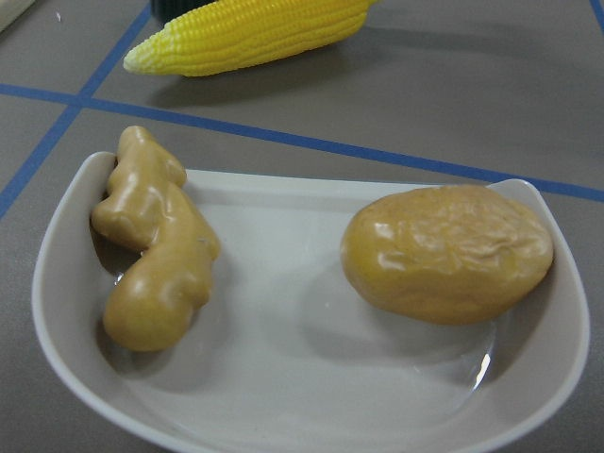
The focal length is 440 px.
The direct distance between the surface at (272, 383) and the surface at (65, 407) works out to 8.7 cm.
The surface at (443, 106) has a depth from the camera of 31.4 cm.
The surface at (279, 82) lies at roughly 31.7 cm from the camera.
The surface at (187, 105) and the surface at (65, 407) differ in depth, and the closer of them is the surface at (65, 407).
The estimated depth of the surface at (508, 334) from the camera is 20.8 cm.
From the surface at (187, 105) to the surface at (508, 334) it is 23.8 cm.
